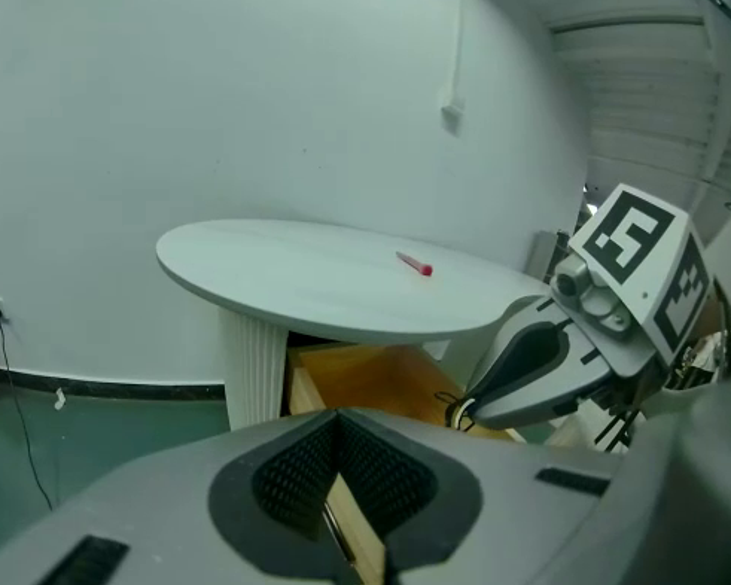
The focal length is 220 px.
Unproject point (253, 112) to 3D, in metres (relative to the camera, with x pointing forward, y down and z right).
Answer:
(0.486, -0.514, -0.297)

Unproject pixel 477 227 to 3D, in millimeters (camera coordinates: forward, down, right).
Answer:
(1057, -322, 556)

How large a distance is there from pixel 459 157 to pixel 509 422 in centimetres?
102.9

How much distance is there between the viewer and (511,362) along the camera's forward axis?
16.5 cm

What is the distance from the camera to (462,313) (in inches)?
8.15

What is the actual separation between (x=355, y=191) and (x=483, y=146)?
0.69 metres

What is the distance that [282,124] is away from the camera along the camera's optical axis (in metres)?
0.54

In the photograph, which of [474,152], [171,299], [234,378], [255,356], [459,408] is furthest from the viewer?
[474,152]

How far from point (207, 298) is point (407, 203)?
32.49 inches

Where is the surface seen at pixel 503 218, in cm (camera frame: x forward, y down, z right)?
(113.4, -40.7, 76.7)

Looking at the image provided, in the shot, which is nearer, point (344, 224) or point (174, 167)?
point (174, 167)

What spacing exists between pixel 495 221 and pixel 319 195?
942mm

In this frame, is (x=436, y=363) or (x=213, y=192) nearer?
(x=436, y=363)

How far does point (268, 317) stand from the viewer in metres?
0.13

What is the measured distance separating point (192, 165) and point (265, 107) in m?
0.27

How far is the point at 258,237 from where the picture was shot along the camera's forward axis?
32.3 cm

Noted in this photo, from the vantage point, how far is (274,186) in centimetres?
59.9

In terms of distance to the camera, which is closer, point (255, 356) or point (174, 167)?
point (255, 356)

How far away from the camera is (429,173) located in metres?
0.82

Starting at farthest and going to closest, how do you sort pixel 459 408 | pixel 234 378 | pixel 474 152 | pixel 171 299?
1. pixel 474 152
2. pixel 171 299
3. pixel 234 378
4. pixel 459 408

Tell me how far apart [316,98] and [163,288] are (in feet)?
2.48

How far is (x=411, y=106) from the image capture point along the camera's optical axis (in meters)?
0.68

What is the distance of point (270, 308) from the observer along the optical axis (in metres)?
0.13
